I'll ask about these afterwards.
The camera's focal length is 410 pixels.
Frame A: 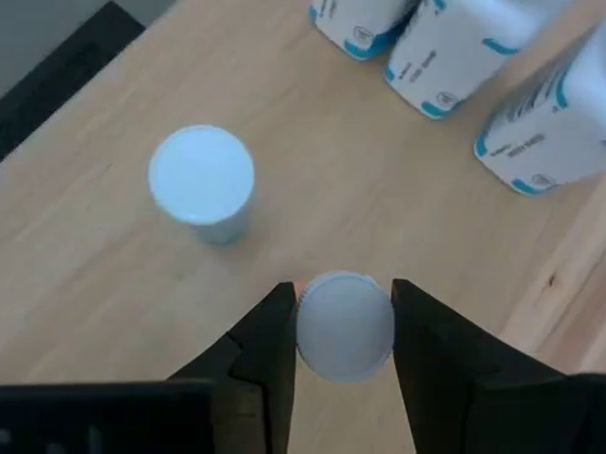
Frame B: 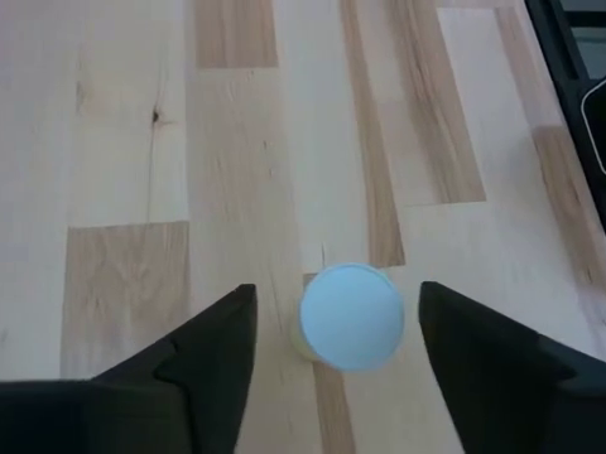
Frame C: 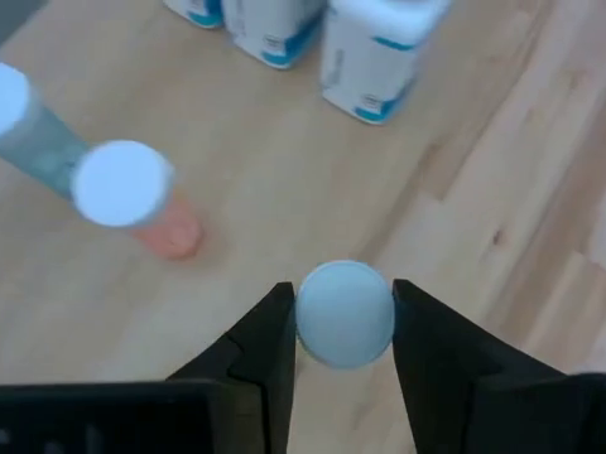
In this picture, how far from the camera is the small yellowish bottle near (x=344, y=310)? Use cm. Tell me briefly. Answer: Looks like 10.3 centimeters.
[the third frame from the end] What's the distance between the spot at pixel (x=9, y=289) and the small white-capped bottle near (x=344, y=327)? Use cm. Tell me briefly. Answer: That's roughly 12.4 centimeters.
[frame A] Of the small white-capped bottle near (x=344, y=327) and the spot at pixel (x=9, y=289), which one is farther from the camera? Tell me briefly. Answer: I think the spot at pixel (x=9, y=289).
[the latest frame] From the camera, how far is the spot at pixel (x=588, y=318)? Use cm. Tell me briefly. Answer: It's roughly 31.5 centimeters from the lens.
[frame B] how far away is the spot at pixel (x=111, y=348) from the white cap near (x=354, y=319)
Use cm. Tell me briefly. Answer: approx 9.8 centimeters
